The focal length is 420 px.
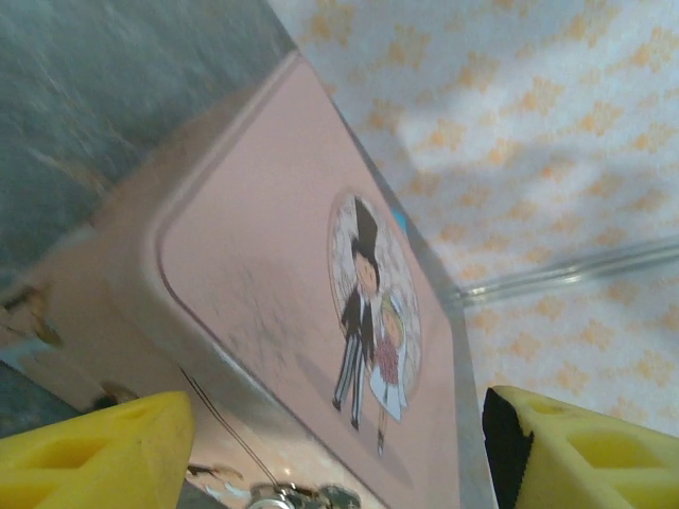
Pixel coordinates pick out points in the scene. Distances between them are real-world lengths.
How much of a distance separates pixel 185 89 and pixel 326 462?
0.232m

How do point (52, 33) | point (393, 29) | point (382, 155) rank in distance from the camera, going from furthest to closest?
1. point (382, 155)
2. point (393, 29)
3. point (52, 33)

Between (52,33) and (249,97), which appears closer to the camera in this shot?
(249,97)

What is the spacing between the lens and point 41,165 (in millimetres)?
169

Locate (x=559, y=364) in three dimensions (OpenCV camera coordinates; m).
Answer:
(0.413, 0.200, 0.760)

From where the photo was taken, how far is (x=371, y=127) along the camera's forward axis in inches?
22.48

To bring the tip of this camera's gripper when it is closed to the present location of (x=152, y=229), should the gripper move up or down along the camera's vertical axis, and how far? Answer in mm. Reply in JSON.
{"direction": "up", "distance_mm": 41}

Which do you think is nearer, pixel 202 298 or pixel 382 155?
pixel 202 298

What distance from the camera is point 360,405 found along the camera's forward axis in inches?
6.75

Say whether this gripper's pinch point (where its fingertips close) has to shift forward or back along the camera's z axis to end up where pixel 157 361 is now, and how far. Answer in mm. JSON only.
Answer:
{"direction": "forward", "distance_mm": 24}

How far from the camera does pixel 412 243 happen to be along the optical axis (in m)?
0.646

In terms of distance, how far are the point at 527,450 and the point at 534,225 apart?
740 millimetres

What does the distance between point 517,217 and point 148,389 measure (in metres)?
0.706

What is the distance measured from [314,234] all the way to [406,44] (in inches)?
15.46

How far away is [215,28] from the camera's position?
1.026 feet

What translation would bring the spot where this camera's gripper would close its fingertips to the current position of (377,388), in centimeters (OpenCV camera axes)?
(1.8, 2.6, 9.7)

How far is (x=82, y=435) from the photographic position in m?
0.073

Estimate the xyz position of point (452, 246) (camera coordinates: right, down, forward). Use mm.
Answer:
(223, -17, 786)

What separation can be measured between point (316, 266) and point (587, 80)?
0.516 m

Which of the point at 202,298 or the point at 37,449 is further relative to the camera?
the point at 202,298

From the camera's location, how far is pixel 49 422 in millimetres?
146

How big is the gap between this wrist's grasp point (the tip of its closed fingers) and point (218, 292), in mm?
47

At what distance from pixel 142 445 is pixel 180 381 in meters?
0.050

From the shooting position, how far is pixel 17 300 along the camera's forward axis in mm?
131

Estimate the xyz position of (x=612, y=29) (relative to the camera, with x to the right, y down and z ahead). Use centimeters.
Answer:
(30.9, -25.2, 45.9)

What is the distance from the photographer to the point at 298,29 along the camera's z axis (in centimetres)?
46.4

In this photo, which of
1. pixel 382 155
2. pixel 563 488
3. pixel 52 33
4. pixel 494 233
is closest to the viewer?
pixel 563 488
